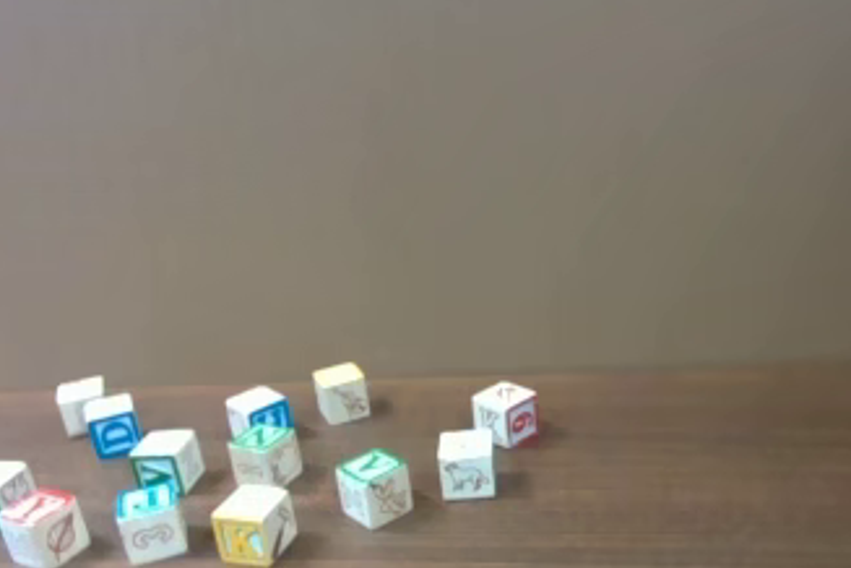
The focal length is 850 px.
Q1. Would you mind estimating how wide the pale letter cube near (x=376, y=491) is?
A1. About 41 mm across.

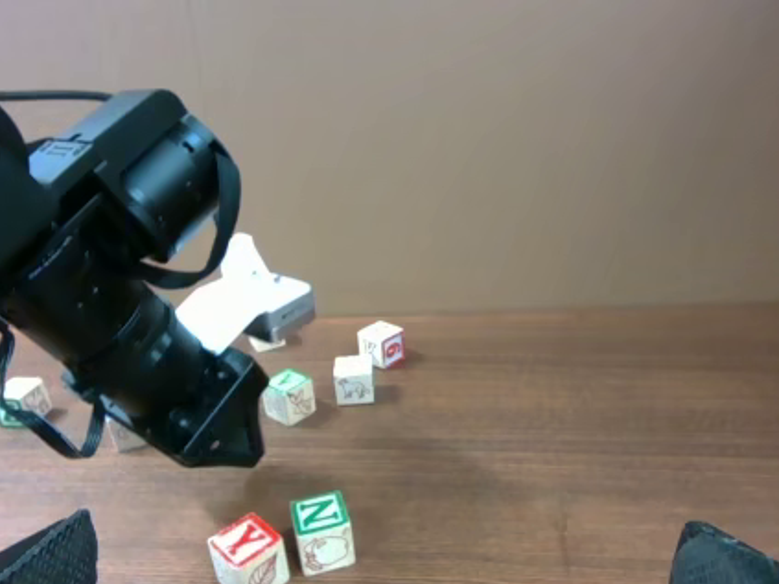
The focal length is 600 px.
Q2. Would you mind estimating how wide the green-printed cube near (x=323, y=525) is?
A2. About 29 mm across.

